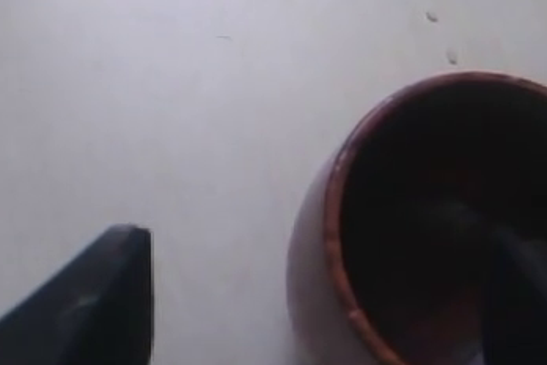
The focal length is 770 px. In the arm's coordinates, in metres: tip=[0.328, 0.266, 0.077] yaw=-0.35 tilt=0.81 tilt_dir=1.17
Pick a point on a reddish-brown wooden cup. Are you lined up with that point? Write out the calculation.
Reddish-brown wooden cup: at (370, 353)
Spot straight below the gripper: (313, 308)
Offset right in the picture ≈ 0.009 m
Offset up in the picture ≈ -0.008 m
Picture right, in the arm's axes = (cos(yaw), sin(yaw)) = (cos(-0.35), sin(-0.35)) = (0.939, -0.343)
Picture up, in the arm's axes = (-sin(yaw), cos(yaw)) = (0.343, 0.939)
Move = offset right * picture right + offset up * picture up = 0.009 * (0.939, -0.343) + (-0.008) * (0.343, 0.939) = (0.006, -0.011) m
New position = tip + move = (0.328, 0.266) + (0.006, -0.011) = (0.334, 0.255) m
Length of the move = sqrt(0.006^2 + (-0.011)^2) = 0.013 m
Lined up (within 0.02 m)? 0.013 < 0.02, so yes
